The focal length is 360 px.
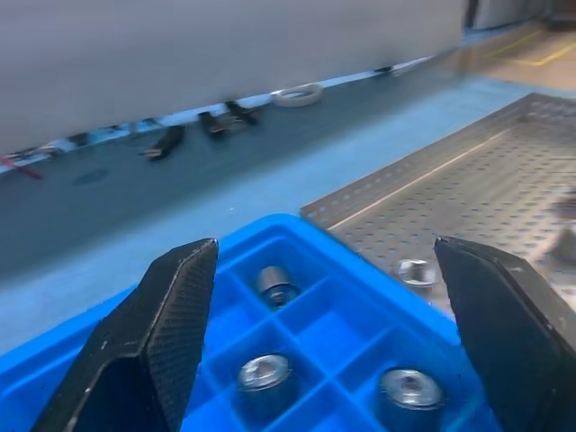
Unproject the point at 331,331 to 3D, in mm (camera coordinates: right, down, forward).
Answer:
(30, 78, 243)

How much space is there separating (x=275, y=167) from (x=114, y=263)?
0.770ft

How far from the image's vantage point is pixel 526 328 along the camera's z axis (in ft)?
0.21

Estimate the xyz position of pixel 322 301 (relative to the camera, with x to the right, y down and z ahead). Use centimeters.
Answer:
(2.4, 5.8, 24.8)

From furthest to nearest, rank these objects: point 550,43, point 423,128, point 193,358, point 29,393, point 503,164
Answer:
point 550,43, point 423,128, point 503,164, point 29,393, point 193,358

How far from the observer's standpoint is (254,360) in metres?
0.22

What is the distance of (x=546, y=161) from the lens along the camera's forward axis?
40.8 centimetres

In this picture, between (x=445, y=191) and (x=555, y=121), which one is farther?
(x=555, y=121)

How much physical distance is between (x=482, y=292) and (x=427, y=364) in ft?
0.42

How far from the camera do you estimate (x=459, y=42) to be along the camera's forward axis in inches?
32.51

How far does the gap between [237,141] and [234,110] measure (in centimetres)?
10.7

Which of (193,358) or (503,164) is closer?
(193,358)

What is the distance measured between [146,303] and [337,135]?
0.51 m

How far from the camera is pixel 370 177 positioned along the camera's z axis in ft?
1.22

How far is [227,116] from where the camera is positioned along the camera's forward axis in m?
0.67

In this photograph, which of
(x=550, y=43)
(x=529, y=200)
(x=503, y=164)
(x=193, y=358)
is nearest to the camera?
(x=193, y=358)

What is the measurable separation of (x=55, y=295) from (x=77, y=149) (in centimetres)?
41.4

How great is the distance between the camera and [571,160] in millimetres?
402

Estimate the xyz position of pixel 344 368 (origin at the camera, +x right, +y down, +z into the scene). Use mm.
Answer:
(31, 84, 195)

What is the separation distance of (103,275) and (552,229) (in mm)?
428

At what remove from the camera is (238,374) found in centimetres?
21.3

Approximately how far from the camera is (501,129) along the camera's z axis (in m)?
0.48

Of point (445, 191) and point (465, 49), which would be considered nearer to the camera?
point (445, 191)
